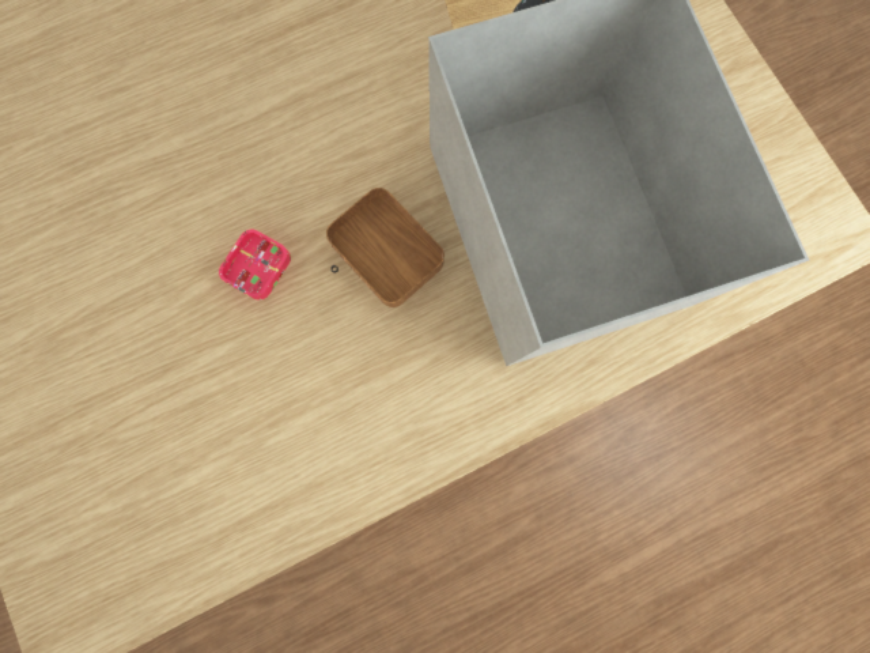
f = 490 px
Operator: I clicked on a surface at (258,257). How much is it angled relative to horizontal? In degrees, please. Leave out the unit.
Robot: 0
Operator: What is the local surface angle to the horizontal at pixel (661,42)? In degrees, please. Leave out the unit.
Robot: 90
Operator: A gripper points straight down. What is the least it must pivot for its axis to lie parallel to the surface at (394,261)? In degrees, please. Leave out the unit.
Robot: 90
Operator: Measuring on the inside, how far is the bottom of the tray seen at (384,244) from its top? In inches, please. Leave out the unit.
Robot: 1.1
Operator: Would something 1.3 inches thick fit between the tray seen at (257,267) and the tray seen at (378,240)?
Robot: Yes.
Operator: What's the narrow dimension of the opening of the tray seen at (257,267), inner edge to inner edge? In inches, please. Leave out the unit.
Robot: 2.5
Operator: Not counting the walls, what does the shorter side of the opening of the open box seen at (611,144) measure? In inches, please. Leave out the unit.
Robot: 10.5
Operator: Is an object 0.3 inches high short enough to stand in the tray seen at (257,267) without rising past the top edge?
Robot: Yes.
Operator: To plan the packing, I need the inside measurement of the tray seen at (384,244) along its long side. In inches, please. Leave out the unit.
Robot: 5.6
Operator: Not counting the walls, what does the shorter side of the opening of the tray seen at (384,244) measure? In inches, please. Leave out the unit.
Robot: 4.1
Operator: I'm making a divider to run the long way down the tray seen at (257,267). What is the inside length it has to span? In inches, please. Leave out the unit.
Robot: 2.9
